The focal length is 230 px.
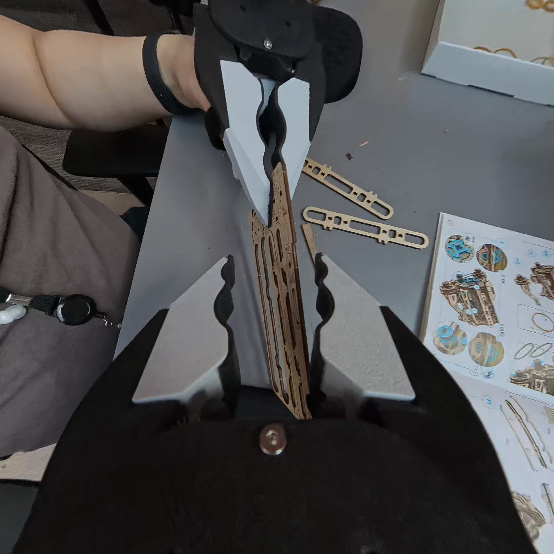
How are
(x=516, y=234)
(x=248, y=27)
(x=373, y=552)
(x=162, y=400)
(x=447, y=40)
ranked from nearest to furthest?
(x=373, y=552), (x=162, y=400), (x=248, y=27), (x=516, y=234), (x=447, y=40)

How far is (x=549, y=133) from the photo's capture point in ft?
0.86

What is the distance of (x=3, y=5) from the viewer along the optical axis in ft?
4.16

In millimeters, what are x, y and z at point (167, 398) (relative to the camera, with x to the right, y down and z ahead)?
(-29, 32, 62)

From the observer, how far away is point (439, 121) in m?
0.27

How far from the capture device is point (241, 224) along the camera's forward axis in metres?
0.25

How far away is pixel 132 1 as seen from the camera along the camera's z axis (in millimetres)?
1276

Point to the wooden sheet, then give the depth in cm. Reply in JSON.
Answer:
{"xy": [282, 314], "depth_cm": 15.4}

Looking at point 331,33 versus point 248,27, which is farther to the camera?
point 331,33

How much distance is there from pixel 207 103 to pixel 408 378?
9.59 inches

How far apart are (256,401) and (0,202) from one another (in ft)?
0.94

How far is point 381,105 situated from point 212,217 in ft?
0.78

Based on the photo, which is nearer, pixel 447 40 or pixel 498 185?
pixel 498 185

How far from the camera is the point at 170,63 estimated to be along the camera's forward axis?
0.718 feet

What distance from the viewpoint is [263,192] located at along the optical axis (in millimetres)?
157

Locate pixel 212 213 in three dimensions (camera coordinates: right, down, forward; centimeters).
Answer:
(-6.9, -6.7, 24.9)

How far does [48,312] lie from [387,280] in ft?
1.08

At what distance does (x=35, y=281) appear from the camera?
0.22 meters
